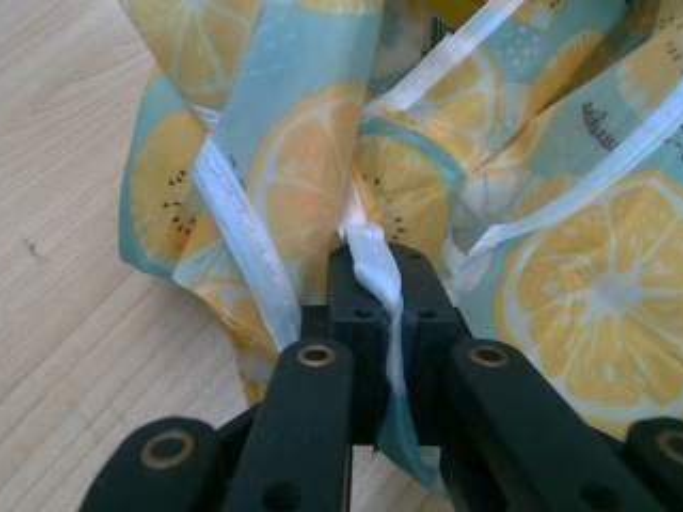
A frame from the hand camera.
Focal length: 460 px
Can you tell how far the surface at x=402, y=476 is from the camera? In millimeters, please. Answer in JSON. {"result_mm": 132}
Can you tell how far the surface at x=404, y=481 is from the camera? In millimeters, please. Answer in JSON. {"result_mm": 131}
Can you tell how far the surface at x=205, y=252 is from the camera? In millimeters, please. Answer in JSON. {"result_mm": 108}
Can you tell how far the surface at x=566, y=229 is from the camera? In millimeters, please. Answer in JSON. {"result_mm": 125}
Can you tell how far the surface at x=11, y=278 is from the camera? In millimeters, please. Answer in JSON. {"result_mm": 171}
